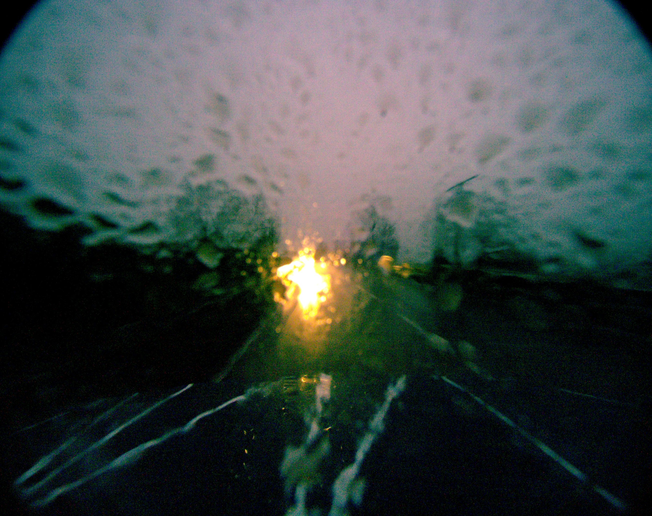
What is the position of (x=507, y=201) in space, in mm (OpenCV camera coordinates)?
(26306, -8652, 33476)

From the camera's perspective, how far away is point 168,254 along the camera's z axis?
90.5 feet

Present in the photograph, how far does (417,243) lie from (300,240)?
18.5 meters

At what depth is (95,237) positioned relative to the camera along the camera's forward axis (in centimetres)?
923

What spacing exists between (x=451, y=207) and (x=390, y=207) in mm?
47445

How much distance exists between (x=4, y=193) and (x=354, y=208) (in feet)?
192

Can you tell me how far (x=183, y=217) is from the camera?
30670 millimetres

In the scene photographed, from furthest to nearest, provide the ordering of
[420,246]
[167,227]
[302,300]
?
[167,227] → [420,246] → [302,300]

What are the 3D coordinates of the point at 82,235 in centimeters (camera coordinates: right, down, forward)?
(-934, -96, 875)

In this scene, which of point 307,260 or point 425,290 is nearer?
point 425,290

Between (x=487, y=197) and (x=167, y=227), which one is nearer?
(x=167, y=227)

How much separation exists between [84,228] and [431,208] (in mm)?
21575

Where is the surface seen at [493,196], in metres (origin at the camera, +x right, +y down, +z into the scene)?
(24.56, -9.48, 33.78)

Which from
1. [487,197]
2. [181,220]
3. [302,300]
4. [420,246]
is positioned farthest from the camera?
[487,197]

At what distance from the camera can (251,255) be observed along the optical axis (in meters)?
31.2

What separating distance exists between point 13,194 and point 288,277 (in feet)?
66.2

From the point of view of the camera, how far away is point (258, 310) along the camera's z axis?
7.75 m

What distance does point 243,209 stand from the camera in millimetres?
30096

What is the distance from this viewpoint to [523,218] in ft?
108

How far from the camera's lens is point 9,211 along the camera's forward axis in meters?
9.57

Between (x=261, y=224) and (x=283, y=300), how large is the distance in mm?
21463

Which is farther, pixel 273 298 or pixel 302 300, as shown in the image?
pixel 273 298

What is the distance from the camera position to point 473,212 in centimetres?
3493
